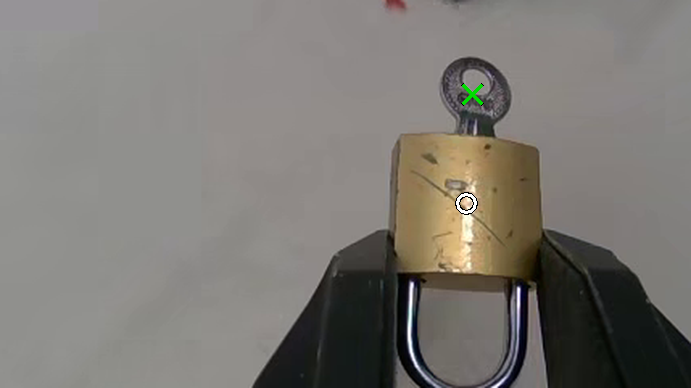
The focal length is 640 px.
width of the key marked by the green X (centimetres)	1.1
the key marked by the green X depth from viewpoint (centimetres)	10.4
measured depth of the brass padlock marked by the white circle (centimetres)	9.4
